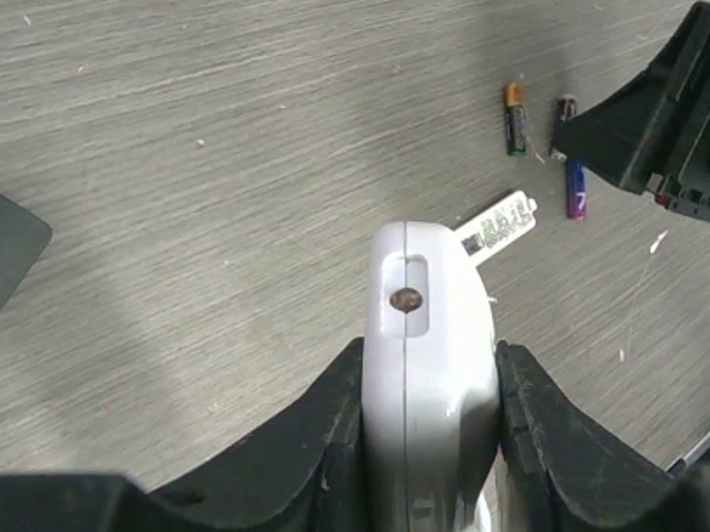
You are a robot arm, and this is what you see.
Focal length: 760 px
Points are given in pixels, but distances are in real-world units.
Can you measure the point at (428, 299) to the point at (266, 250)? 24.0 centimetres
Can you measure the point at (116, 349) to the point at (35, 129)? 9.0 centimetres
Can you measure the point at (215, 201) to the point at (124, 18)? 8.3 centimetres
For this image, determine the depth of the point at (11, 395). 29.3 centimetres
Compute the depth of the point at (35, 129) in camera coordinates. 30.1 centimetres
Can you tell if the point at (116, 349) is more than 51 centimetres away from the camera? no
